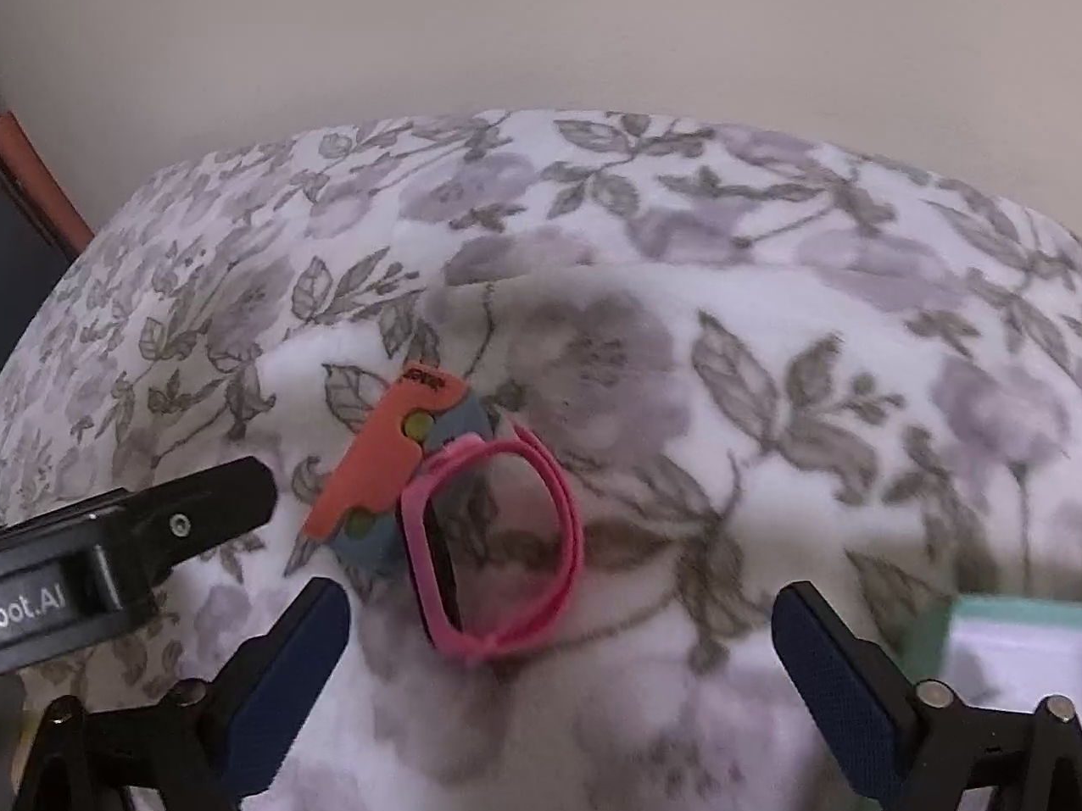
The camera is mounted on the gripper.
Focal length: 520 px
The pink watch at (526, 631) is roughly 4.9 centimeters across.
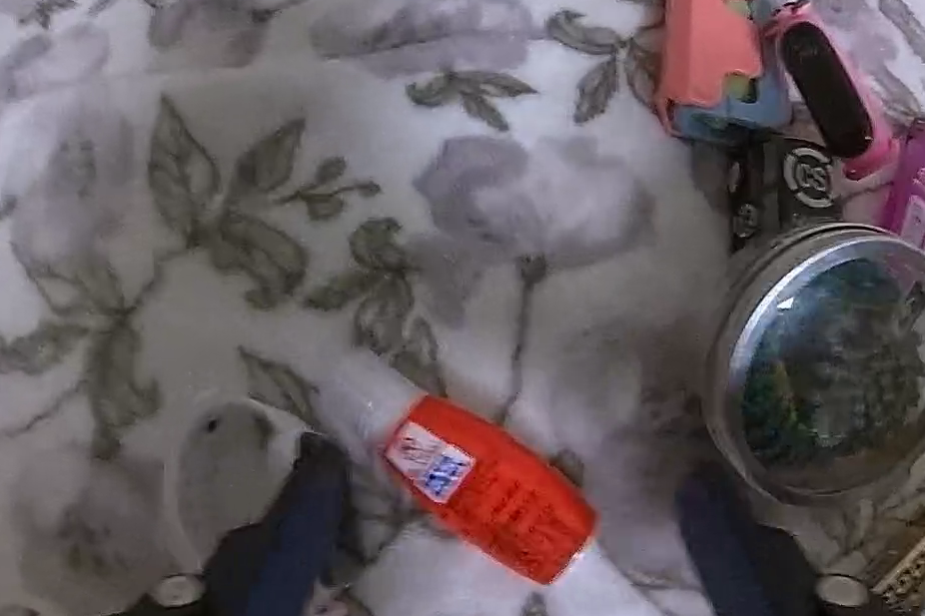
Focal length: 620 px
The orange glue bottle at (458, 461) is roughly 2.5 centimeters across.
